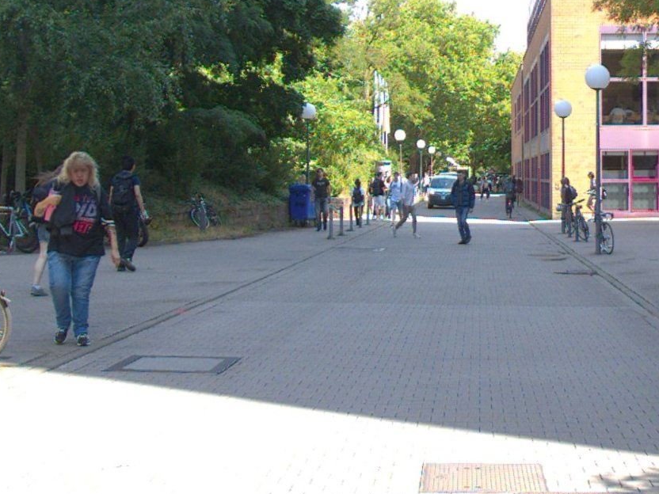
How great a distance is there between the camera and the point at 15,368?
10429 millimetres

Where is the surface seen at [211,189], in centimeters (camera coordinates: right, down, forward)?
(-347, -163, 3877)

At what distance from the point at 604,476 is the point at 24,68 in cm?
2034

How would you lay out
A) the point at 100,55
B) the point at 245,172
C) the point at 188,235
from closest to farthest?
the point at 100,55 < the point at 188,235 < the point at 245,172

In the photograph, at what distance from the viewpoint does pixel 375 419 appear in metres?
8.30

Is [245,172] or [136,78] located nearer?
[136,78]

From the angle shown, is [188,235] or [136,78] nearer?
[136,78]

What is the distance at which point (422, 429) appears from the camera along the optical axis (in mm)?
8022

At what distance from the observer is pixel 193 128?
1487 inches

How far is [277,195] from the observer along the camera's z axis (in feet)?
140

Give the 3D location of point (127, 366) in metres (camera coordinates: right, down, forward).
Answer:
(-1.59, 0.91, 10.62)

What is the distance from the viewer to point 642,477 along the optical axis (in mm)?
6603

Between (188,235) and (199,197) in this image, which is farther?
(199,197)

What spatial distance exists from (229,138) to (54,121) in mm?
12263

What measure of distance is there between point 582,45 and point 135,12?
1131 inches

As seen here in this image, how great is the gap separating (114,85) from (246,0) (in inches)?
495

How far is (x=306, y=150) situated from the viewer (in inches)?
2077

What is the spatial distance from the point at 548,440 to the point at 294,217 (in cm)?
3539

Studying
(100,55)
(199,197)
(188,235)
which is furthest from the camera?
(199,197)

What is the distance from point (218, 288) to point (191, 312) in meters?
3.17

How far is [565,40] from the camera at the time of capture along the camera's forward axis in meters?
51.8

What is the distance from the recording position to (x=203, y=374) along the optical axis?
33.5ft

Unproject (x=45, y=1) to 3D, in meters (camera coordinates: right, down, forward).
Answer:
(-5.19, -4.32, 24.34)
